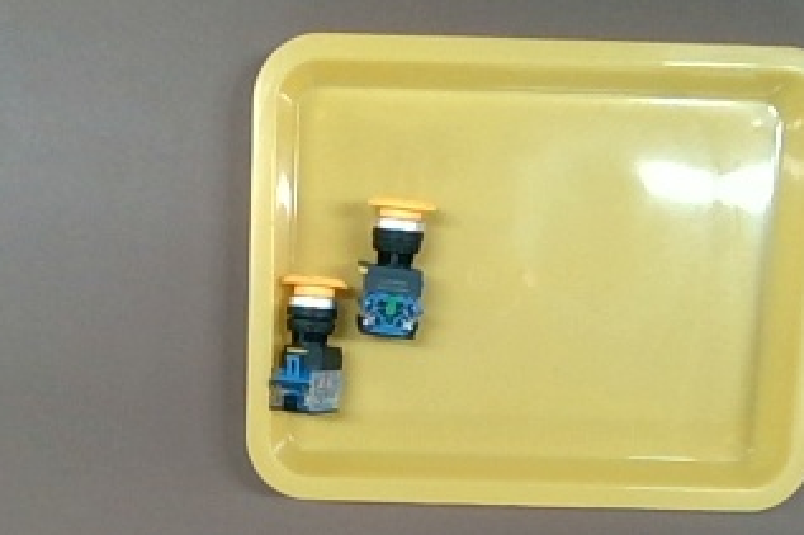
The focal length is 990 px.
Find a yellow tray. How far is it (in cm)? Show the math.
Position in the image: (625, 259)
Endpoints: (539, 502), (552, 41)
Size in pixels = √((552 − 539)² + (502 − 41)²) = 461 px
Real size ≈ 26.4 cm
Distance = focal length × real size ÷ size in pixels = 990 × 26.4 ÷ 461 = 56.7 cm
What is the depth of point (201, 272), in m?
0.590
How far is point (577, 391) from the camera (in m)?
0.596
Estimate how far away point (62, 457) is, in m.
0.606
